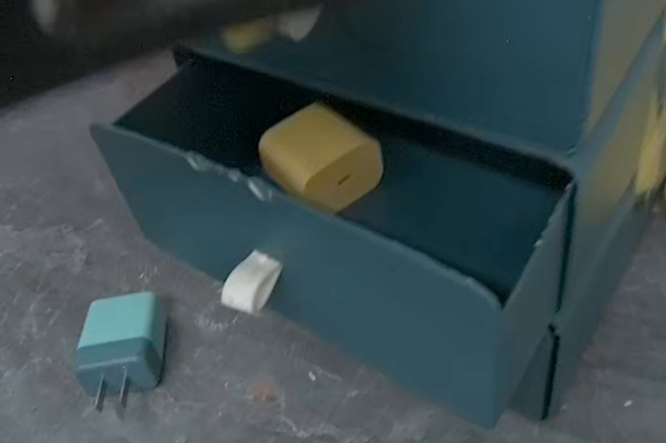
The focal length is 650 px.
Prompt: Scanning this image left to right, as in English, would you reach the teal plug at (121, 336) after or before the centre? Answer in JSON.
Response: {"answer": "before"}

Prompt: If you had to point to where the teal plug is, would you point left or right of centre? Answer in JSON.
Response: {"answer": "left"}

